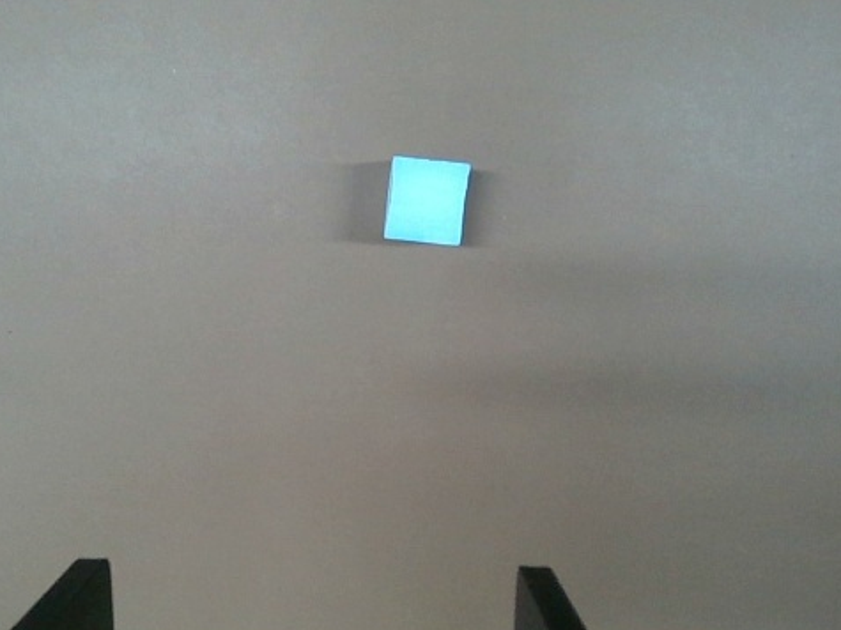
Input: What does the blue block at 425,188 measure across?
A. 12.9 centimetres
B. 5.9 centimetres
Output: B
